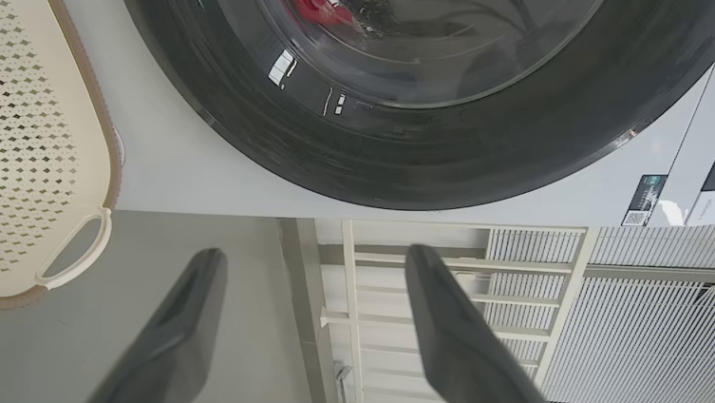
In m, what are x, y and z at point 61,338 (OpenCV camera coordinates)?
(-0.387, 0.181, 0.574)

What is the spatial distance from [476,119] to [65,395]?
613mm

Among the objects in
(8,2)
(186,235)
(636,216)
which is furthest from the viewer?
(186,235)

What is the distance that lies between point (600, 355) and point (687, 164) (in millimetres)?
1575

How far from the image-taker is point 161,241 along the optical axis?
32.48 inches

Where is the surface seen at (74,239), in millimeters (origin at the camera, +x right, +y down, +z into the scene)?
(-276, 38, 428)

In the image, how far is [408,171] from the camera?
43.1 cm

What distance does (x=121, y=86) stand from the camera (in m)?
0.444

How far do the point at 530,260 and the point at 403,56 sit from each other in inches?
49.78

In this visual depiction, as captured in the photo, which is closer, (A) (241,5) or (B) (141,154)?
(A) (241,5)

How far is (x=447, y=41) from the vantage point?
422 mm

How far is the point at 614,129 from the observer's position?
1.253 ft

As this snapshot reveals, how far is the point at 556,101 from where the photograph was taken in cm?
38.9

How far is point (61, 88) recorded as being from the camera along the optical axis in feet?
1.394

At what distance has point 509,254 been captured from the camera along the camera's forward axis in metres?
1.532

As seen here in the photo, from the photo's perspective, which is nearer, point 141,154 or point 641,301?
point 141,154

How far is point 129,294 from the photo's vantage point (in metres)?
0.724

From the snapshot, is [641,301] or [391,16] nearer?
[391,16]

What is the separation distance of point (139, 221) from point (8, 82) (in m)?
0.362

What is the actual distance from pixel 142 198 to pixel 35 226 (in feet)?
0.425

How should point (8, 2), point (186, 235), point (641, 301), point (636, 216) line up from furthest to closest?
point (641, 301)
point (186, 235)
point (636, 216)
point (8, 2)

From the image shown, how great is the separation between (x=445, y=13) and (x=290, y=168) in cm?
19.8

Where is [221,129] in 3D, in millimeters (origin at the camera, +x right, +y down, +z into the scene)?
(-122, -64, 407)
